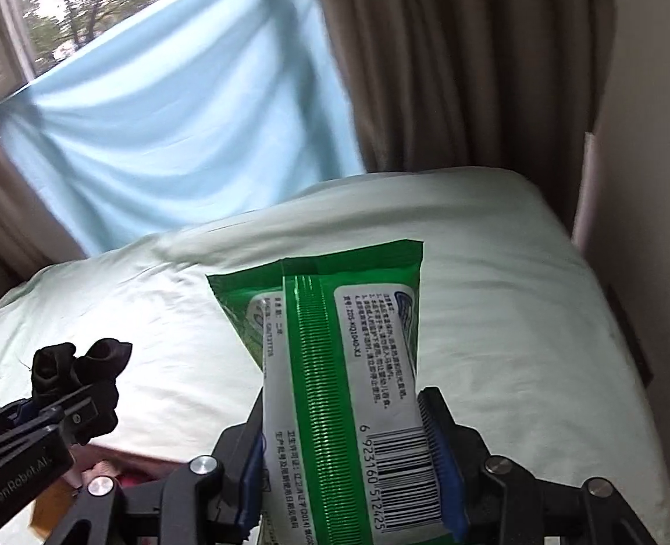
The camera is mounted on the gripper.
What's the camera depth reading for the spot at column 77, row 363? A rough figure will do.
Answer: 0.17 metres.
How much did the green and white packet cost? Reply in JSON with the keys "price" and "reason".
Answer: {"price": null, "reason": "The photo doesn't show what was paid for the packet, so I can't tell."}
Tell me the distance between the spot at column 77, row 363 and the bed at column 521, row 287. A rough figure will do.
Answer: 0.55 metres.
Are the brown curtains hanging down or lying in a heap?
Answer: Hanging down
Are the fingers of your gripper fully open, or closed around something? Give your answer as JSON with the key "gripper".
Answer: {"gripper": "closed around something"}
